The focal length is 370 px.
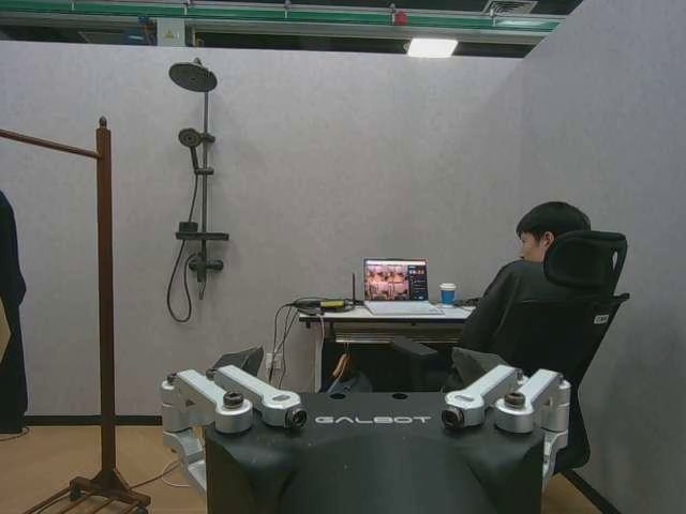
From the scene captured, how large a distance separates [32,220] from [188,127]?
941 millimetres

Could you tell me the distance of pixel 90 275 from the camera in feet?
6.27

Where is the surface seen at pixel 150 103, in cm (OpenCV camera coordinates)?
(-99.3, -79.8, 191.0)

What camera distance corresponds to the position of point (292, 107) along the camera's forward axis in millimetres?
1936

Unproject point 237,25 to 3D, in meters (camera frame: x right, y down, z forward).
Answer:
(-0.933, -2.088, 3.302)

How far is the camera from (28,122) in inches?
74.47

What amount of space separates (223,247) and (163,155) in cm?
57.4

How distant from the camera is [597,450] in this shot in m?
1.36

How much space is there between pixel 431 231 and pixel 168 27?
2957mm

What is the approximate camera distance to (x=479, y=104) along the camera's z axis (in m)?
1.98

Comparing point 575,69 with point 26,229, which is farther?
point 26,229

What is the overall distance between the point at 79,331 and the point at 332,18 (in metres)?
3.17

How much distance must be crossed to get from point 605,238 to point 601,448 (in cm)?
98.5

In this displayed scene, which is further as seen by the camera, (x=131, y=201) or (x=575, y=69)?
(x=131, y=201)

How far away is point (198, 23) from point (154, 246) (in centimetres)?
249.1

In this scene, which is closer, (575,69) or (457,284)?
(575,69)

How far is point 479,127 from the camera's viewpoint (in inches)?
78.12

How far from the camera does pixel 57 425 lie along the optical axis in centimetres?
190.5

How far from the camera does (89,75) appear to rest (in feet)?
6.23

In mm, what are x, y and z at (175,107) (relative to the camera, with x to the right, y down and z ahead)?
(-865, -776, 1914)

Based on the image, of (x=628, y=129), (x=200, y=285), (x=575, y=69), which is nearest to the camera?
(x=628, y=129)

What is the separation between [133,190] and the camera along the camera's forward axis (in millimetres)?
1912

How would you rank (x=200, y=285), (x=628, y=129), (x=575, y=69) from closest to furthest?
(x=628, y=129), (x=575, y=69), (x=200, y=285)
